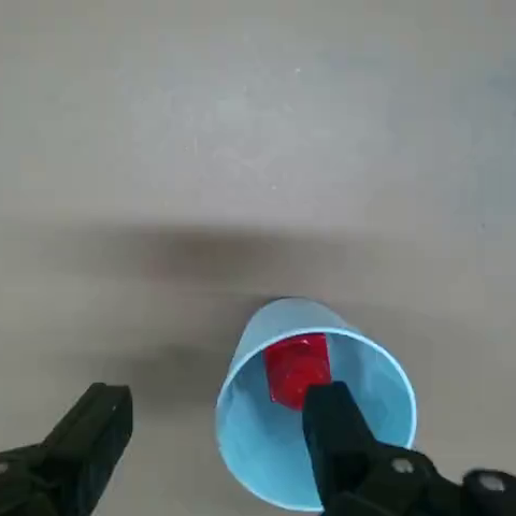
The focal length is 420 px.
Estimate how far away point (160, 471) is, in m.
0.249
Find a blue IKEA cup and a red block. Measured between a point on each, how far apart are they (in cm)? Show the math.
Blue IKEA cup: at (274, 454), depth ~ 18.5 cm
Red block: at (295, 369), depth ~ 18.4 cm
Gap across the image ~ 3.9 cm
Depth gap = 18.5 - 18.4 = 0.1 cm
Total distance = sqrt(gap across the image**2 + depth gap**2) = sqrt(3.9**2 + 0.1**2) = 3.9 cm
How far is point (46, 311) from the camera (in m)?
0.230
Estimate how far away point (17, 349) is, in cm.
23.4
